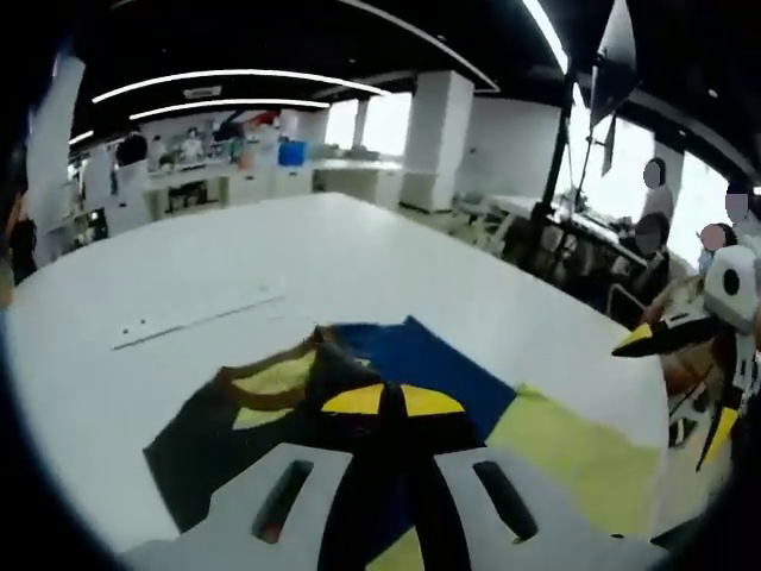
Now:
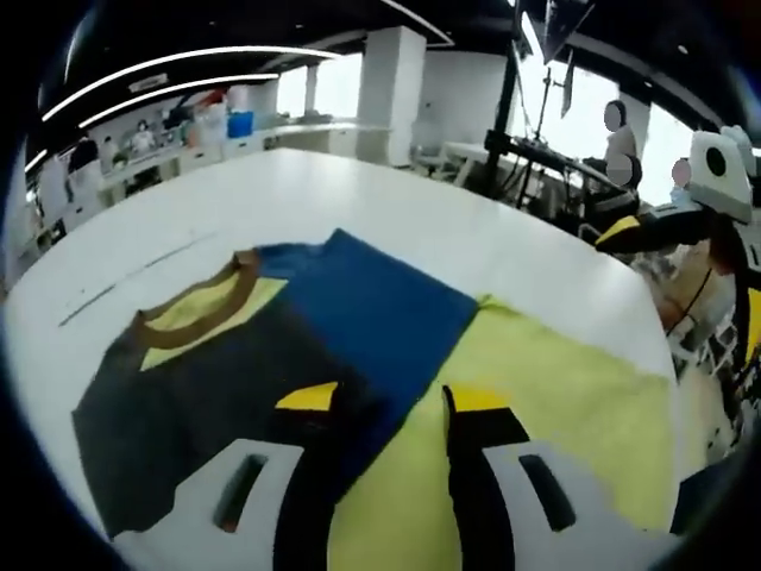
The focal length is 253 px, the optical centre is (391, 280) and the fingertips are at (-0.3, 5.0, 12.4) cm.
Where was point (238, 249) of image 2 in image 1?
[319, 323]
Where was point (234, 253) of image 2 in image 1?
[316, 328]
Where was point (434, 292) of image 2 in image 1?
[480, 378]
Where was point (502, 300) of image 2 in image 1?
[535, 387]
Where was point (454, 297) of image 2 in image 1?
[497, 385]
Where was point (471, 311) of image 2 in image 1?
[510, 397]
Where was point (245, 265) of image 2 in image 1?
[327, 341]
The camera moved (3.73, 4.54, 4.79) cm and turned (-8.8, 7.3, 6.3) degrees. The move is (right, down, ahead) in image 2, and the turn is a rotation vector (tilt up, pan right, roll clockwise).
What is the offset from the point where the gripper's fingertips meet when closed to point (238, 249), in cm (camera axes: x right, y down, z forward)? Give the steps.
In image 1: (319, 323)
Lens distortion: too large to triangulate
Estimated depth ≈ 23.5 cm
Right of the camera ≈ -16.5 cm
Down from the camera ≈ -3.3 cm
Offset = (right, down, depth) − fingertips = (-16.5, -3.3, 23.5) − (-0.3, 5.0, 12.4) = (-16.2, -8.3, 11.1) cm
Between the fingers? no
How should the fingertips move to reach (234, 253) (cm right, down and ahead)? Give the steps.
In image 1: (316, 328)
Lens distortion: too large to triangulate
Estimated depth ≈ 20.8 cm
Right of the camera ≈ -15.0 cm
Down from the camera ≈ -2.5 cm
Offset = (right, down, depth) − fingertips = (-15.0, -2.5, 20.8) − (-0.3, 5.0, 12.4) = (-14.7, -7.5, 8.4) cm
Between the fingers? no
